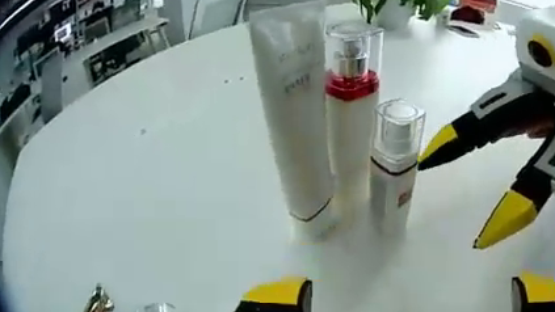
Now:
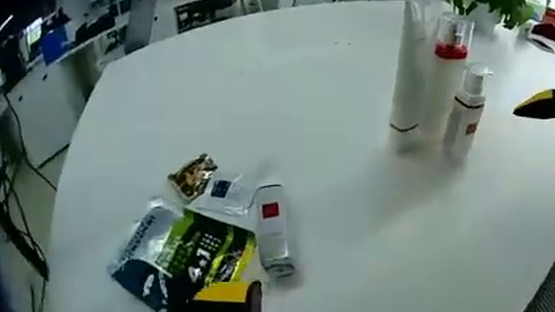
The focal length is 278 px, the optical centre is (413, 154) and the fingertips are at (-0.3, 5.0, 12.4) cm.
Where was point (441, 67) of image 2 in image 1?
[343, 109]
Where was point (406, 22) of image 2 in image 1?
[258, 65]
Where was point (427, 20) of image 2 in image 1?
[300, 48]
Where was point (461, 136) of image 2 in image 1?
[392, 210]
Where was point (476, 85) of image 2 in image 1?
[402, 139]
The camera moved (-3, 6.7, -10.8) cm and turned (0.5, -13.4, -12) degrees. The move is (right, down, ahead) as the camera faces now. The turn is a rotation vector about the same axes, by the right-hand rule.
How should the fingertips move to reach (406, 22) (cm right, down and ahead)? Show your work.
In image 1: (258, 65)
Lens distortion: too large to triangulate
Estimated depth: about 24.3 cm
Right of the camera: about -0.7 cm
Down from the camera: about -12.5 cm
From the fingertips = (right, down, depth) - fingertips = (-0.7, -12.5, 24.3) - (-0.3, 5.0, 12.4) = (-0.4, -17.5, 11.9) cm
Between the fingers? no
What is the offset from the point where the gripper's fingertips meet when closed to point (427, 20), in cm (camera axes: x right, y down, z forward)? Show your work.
In image 1: (300, 48)
Lens distortion: too large to triangulate
Estimated depth: about 25.7 cm
Right of the camera: about 1.4 cm
Down from the camera: about -13.6 cm
From the fingertips = (right, down, depth) - fingertips = (1.4, -13.6, 25.7) - (-0.3, 5.0, 12.4) = (1.7, -18.6, 13.3) cm
Between the fingers? no
